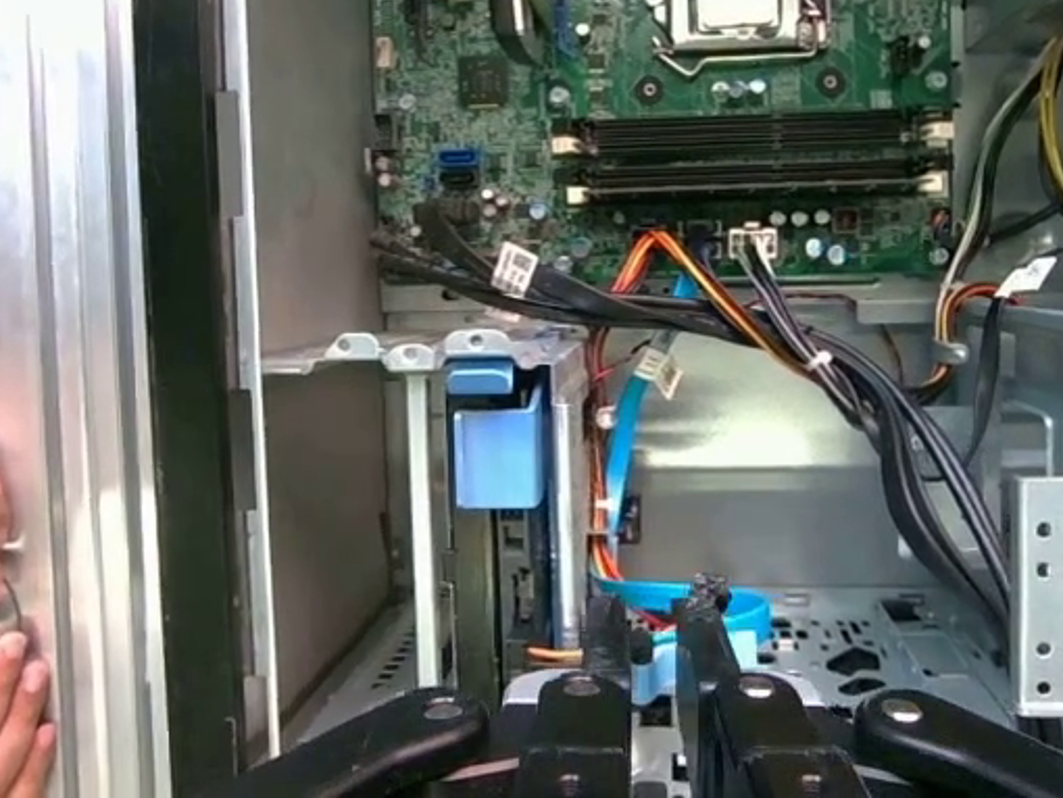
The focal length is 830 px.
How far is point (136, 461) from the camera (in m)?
0.396
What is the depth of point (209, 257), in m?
0.205
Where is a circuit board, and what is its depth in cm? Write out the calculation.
Position in the image: (688, 38)
Endpoints: (376, 40), (949, 40)
Span in the image = 949 − 376 = 573 px
Actual span ≈ 24.2 cm
Distance = focal length × actual span ÷ span in the image = 830 × 24.2 ÷ 573 = 35.1 cm
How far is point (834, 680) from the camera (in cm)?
30.8
